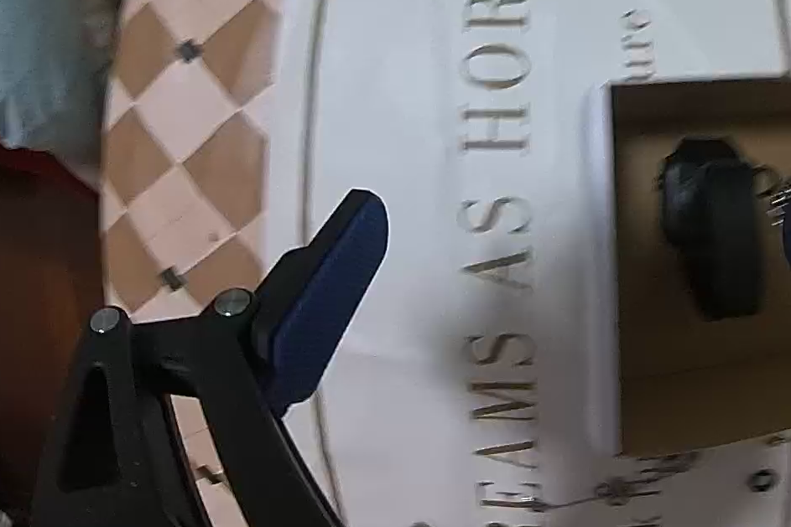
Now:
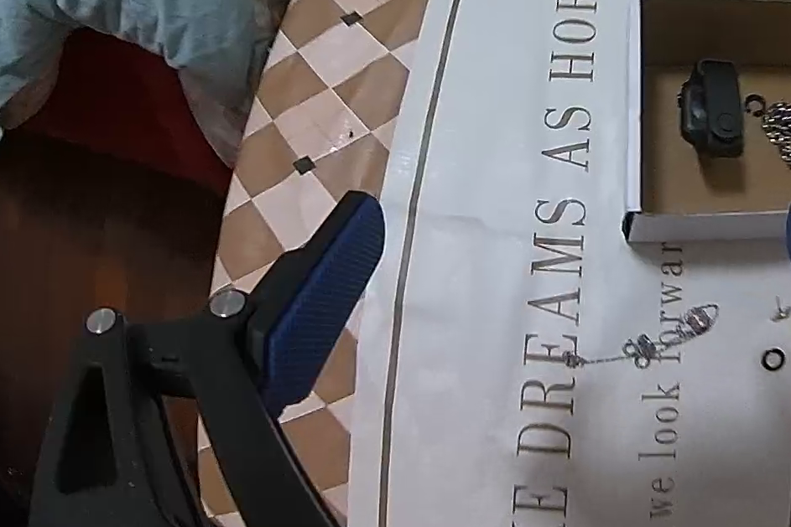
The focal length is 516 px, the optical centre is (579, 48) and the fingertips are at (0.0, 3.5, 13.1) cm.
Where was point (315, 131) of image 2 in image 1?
[174, 229]
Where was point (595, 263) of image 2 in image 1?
[551, 408]
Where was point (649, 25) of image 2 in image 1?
[621, 109]
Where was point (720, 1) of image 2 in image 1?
[730, 83]
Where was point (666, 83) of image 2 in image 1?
[637, 153]
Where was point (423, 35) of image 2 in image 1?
[280, 78]
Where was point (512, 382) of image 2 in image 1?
[472, 525]
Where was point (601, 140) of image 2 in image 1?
[548, 246]
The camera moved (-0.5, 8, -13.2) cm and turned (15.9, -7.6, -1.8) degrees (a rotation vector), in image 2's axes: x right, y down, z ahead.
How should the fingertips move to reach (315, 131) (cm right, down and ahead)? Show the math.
Same point in image 1: (174, 229)
Lens distortion: too large to triangulate
Estimated depth ≈ 31.3 cm
Right of the camera ≈ -17.9 cm
Down from the camera ≈ 5.6 cm
From the fingertips = (right, down, depth) - fingertips = (-17.9, 5.6, 31.3) - (0.0, 3.5, 13.1) = (-17.9, 2.1, 18.2) cm
Between the fingers? no
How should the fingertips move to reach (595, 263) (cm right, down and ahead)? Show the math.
Same point in image 1: (551, 408)
Lens distortion: too large to triangulate
Estimated depth ≈ 26.5 cm
Right of the camera ≈ 0.8 cm
Down from the camera ≈ 11.8 cm
From the fingertips = (right, down, depth) - fingertips = (0.8, 11.8, 26.5) - (0.0, 3.5, 13.1) = (0.8, 8.3, 13.4) cm
Between the fingers? no
